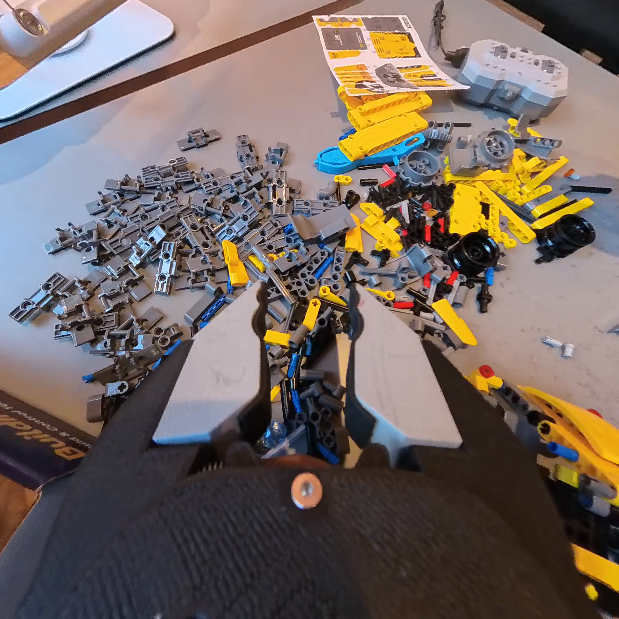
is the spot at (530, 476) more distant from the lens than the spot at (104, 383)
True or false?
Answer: false
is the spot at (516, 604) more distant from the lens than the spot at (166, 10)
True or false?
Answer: false
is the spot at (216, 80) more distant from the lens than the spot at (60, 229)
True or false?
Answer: true
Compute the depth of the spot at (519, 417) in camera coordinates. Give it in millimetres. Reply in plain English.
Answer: Approximately 145 mm.
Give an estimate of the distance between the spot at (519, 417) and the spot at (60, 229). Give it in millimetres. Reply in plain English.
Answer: roughly 330 mm
